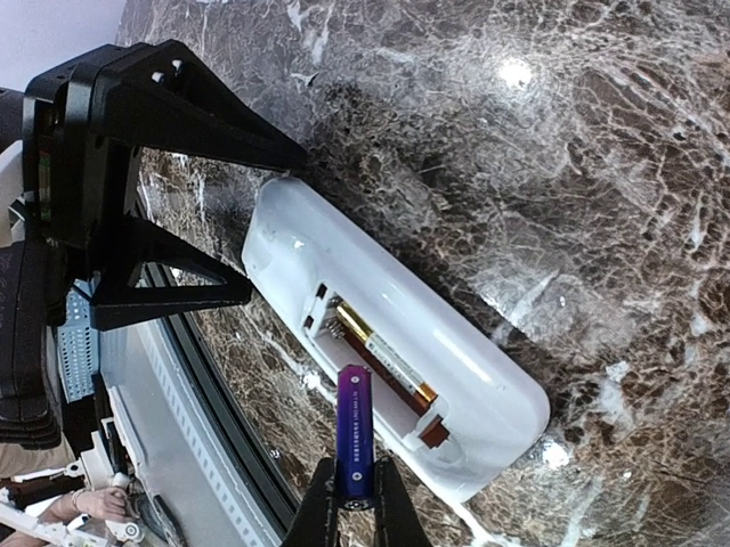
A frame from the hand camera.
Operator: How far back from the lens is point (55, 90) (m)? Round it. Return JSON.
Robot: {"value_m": 0.09}
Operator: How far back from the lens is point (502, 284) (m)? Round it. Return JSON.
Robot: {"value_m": 0.10}
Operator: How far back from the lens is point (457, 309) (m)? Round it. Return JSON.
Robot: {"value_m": 0.12}
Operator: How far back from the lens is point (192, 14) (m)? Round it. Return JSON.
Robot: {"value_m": 0.23}
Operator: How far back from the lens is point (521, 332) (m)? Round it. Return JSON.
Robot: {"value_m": 0.10}
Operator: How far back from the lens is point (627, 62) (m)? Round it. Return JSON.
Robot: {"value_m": 0.07}
